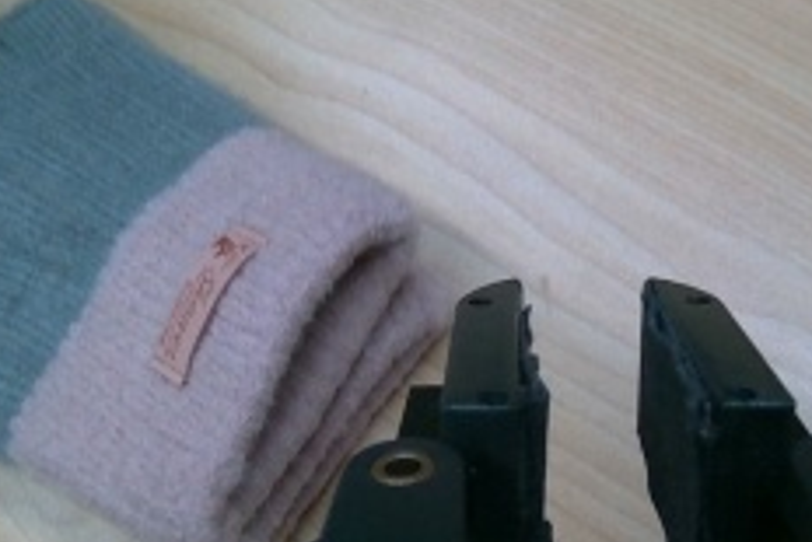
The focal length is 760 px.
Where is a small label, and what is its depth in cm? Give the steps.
Location: (239, 243)
Endpoints: (162, 372), (244, 230)
Apparent size = √((244 - 162)² + (372 - 230)²) = 164 px
Actual size ≈ 3.1 cm
Distance from the camera = focal length · actual size / apparent size = 760 · 3.1 / 164 = 14.4 cm
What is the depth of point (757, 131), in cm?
19.6
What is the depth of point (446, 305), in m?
0.181
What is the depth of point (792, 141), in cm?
19.4
